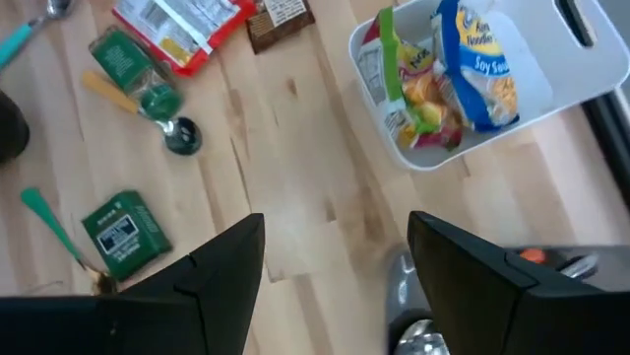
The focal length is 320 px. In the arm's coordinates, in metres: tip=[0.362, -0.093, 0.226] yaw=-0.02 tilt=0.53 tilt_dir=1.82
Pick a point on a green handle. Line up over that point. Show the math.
Green handle: pixel (33, 200)
Going straight down, the gripper lands at: (357, 225)
Error right in the picture: about -0.380 m
Error up in the picture: about 0.025 m
Picture right, in the arm's axes = (cos(yaw), sin(yaw)) = (cos(-0.02), sin(-0.02)) = (1.000, -0.020)
Picture up, in the arm's axes = (-sin(yaw), cos(yaw)) = (0.020, 1.000)
Move = error right * picture right + error up * picture up = -0.380 * (1.000, -0.020) + 0.025 * (0.020, 1.000) = (-0.380, 0.033) m
Goal = tip + move = (0.362, -0.093) + (-0.380, 0.033) = (-0.018, -0.060) m
Distance to move = sqrt((-0.380)^2 + 0.033^2) = 0.381 m
Lined up to begin with (within 0.02 m)? 0.381 >= 0.02, so no
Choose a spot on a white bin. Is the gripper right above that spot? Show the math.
White bin: pixel (585, 72)
Going straight down, the gripper lands at: (357, 225)
Error right in the picture: about 0.203 m
Error up in the picture: about 0.134 m
Picture right, in the arm's axes = (cos(yaw), sin(yaw)) = (cos(-0.02), sin(-0.02)) = (1.000, -0.020)
Picture up, in the arm's axes = (-sin(yaw), cos(yaw)) = (0.020, 1.000)
Move = error right * picture right + error up * picture up = 0.203 * (1.000, -0.020) + 0.134 * (0.020, 1.000) = (0.206, 0.130) m
Goal = tip + move = (0.362, -0.093) + (0.206, 0.130) = (0.568, 0.037) m
Distance to move = sqrt(0.206^2 + 0.130^2) = 0.244 m
Lined up (within 0.02 m)? 0.244 >= 0.02, so no
